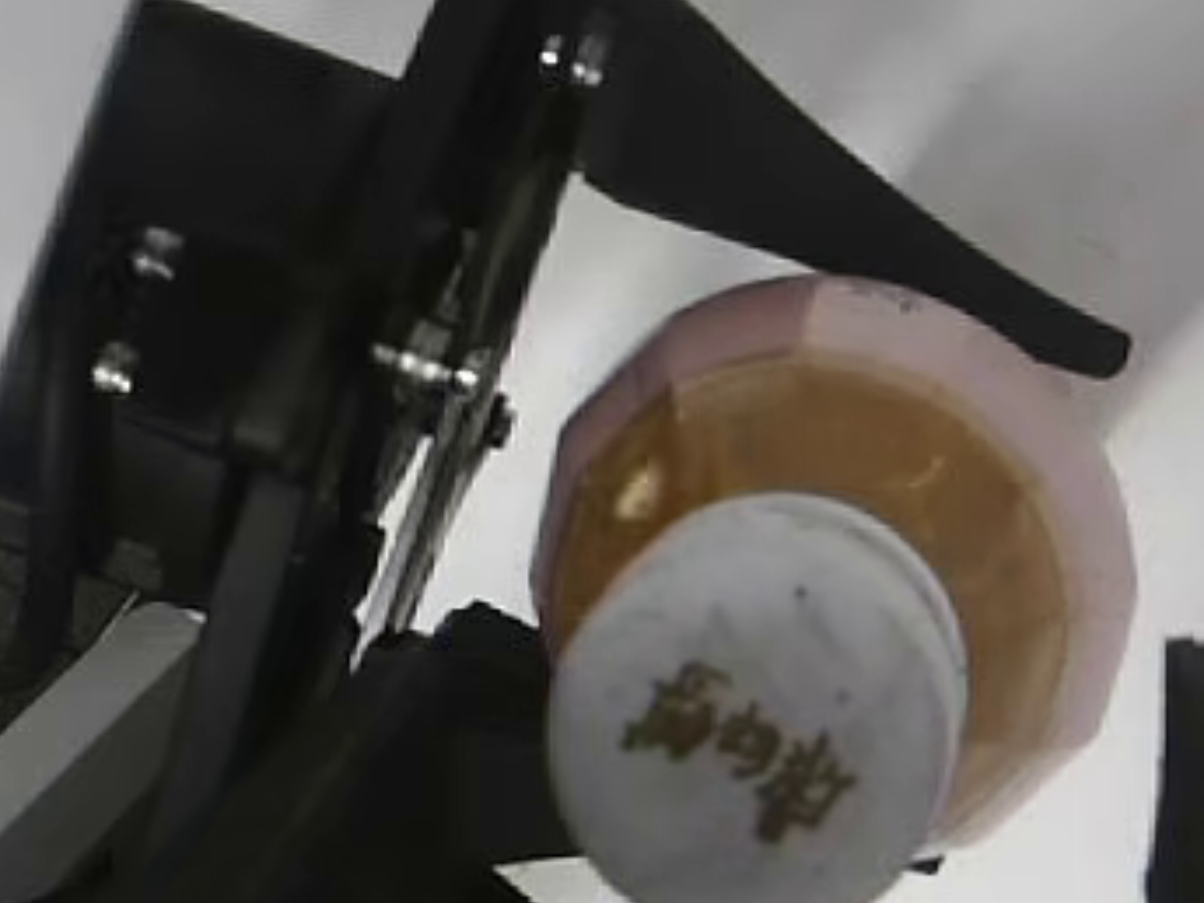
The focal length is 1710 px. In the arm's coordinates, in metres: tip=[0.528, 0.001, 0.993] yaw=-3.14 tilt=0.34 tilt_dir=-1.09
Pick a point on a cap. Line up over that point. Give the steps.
Cap: pixel (750, 719)
Spot straight below the gripper: (807, 780)
Error right in the picture ~ -0.003 m
Error up in the picture ~ 0.006 m
Picture right, in the arm's axes = (cos(yaw), sin(yaw)) = (cos(-3.14), sin(-3.14)) = (-1.000, -0.002)
Picture up, in the arm's axes = (-sin(yaw), cos(yaw)) = (0.002, -1.000)
Move = error right * picture right + error up * picture up = -0.003 * (-1.000, -0.002) + 0.006 * (0.002, -1.000) = (0.003, -0.006) m
New position = tip + move = (0.528, 0.001) + (0.003, -0.006) = (0.531, -0.005) m
Length of the move = sqrt(0.003**2 + (-0.006)**2) = 0.007 m
Lined up before moving (within 0.02 m)? 0.007 < 0.02, so yes
